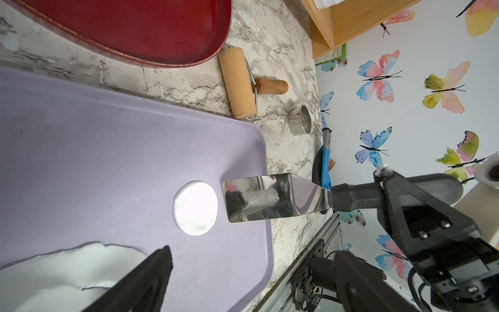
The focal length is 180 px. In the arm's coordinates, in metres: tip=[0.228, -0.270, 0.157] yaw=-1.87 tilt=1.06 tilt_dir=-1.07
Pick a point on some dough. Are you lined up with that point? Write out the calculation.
Dough: at (195, 203)
Where the gripper would land, going straight down: (146, 230)
Offset right in the picture: about 0.052 m
Offset up in the picture: about 0.024 m
Picture right, in the arm's axes = (cos(yaw), sin(yaw)) = (cos(-1.87), sin(-1.87)) = (-0.295, -0.956)
Picture up, in the arm's axes = (-sin(yaw), cos(yaw)) = (0.956, -0.295)
Move = offset right * picture right + offset up * picture up = 0.052 * (-0.295, -0.956) + 0.024 * (0.956, -0.295) = (0.008, -0.057) m
Goal = tip + move = (0.228, -0.270) + (0.008, -0.057) = (0.236, -0.327) m
Length of the move = sqrt(0.008^2 + (-0.057)^2) = 0.058 m
Lined up (within 0.02 m)? 0.058 >= 0.02, so no
